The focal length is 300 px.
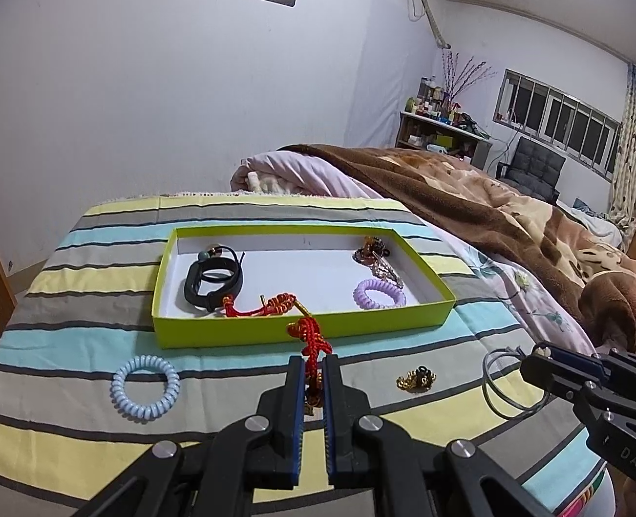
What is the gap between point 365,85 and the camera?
1.82 m

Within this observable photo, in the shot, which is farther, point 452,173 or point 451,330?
point 452,173

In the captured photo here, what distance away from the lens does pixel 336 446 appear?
0.07m

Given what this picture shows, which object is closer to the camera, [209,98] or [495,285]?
[495,285]

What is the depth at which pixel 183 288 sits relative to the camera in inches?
10.79

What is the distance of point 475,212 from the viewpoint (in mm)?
732

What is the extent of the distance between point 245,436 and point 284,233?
297 mm

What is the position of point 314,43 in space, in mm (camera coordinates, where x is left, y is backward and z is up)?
(13, -1366, 1205)

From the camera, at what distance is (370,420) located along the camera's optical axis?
7.6cm

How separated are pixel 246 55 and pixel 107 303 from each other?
1376 millimetres

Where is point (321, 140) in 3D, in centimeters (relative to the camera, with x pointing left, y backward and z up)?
(-2.5, -180.1, 74.4)

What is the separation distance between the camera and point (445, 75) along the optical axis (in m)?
2.21

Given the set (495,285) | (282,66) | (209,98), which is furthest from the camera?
(282,66)

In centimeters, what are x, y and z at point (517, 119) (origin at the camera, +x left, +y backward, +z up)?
(-170.2, -196.8, 123.9)

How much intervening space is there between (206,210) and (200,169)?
1.04 m

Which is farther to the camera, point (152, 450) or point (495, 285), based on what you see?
point (495, 285)

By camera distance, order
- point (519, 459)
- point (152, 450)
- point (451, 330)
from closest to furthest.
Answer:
point (152, 450), point (519, 459), point (451, 330)

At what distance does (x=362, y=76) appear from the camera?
1.75 m

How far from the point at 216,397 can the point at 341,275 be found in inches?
7.66

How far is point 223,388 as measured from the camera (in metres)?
0.19

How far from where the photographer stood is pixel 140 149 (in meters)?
1.05

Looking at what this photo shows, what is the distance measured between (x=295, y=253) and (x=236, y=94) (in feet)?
4.05

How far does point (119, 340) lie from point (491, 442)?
0.32 meters
